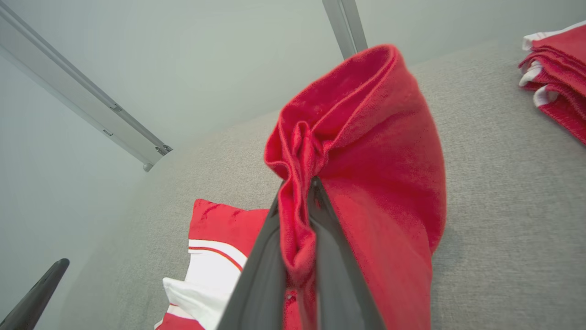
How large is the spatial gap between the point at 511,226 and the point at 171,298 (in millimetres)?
325

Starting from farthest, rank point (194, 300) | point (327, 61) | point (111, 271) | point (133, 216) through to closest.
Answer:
point (327, 61) → point (133, 216) → point (111, 271) → point (194, 300)

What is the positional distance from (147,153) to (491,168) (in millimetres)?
1274

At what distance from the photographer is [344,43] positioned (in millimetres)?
635

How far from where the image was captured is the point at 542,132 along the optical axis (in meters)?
0.190

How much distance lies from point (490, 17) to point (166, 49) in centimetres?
92.5

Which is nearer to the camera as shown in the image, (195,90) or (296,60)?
(296,60)

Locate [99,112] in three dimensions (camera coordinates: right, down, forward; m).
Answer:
(-0.838, -0.221, 0.946)

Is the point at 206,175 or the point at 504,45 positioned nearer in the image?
the point at 504,45

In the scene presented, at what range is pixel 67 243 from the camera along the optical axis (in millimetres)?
775

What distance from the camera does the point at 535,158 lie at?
0.180 meters

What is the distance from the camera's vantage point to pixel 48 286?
0.229 meters

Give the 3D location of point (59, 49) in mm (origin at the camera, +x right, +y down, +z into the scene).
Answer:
(-881, -430, 797)

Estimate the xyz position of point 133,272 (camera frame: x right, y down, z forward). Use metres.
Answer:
(-0.257, 0.177, 0.355)

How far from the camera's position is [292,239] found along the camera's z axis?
7.3 centimetres

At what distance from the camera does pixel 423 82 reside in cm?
31.2

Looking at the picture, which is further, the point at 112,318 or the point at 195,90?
the point at 195,90

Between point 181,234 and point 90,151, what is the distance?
2.883ft

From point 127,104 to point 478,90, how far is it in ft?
3.907

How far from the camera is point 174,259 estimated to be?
32.1 centimetres

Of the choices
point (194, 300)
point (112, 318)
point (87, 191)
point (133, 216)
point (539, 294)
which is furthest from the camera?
point (87, 191)

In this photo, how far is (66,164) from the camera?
0.832 m

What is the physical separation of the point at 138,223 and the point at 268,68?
56.5 centimetres
